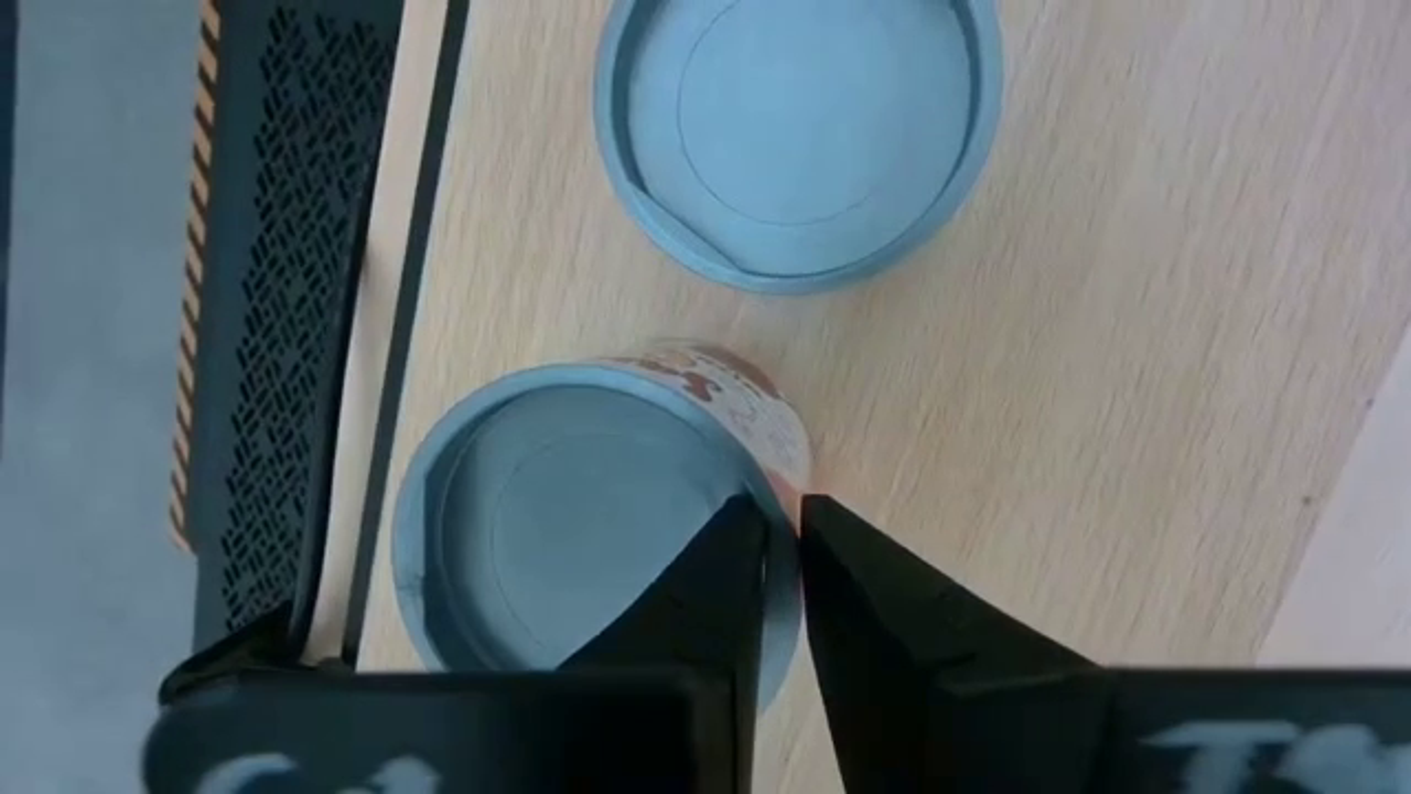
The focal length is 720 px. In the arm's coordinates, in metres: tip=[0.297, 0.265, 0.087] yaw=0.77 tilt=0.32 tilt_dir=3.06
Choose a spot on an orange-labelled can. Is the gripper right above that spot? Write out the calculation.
Orange-labelled can: pixel (578, 512)
Spot straight below the gripper: (803, 473)
Gap right in the image: about -0.032 m
Gap up in the image: about 0.002 m
Image right, in the arm's axes = (cos(yaw), sin(yaw)) = (cos(0.77), sin(0.77)) = (0.718, 0.696)
Image up, in the arm's axes = (-sin(yaw), cos(yaw)) = (-0.696, 0.718)
Move = gap right * image right + gap up * image up = -0.032 * (0.718, 0.696) + 0.002 * (-0.696, 0.718) = (-0.024, -0.021) m
Goal = tip + move = (0.297, 0.265) + (-0.024, -0.021) = (0.273, 0.244) m
Distance to move = sqrt((-0.024)^2 + (-0.021)^2) = 0.032 m
Lined up (within 0.02 m)? 0.032 >= 0.02, so no
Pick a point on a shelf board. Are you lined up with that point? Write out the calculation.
Shelf board: pixel (1059, 442)
Spot straight below the gripper: (803, 473)
Gap right in the image: about 0.051 m
Gap up in the image: about 0.008 m
Image right, in the arm's axes = (cos(yaw), sin(yaw)) = (cos(0.77), sin(0.77)) = (0.718, 0.696)
Image up, in the arm's axes = (-sin(yaw), cos(yaw)) = (-0.696, 0.718)
Move = gap right * image right + gap up * image up = 0.051 * (0.718, 0.696) + 0.008 * (-0.696, 0.718) = (0.031, 0.041) m
Goal = tip + move = (0.297, 0.265) + (0.031, 0.041) = (0.328, 0.306) m
Distance to move = sqrt(0.031^2 + 0.041^2) = 0.051 m
Lined up (within 0.02 m)? 0.051 >= 0.02, so no
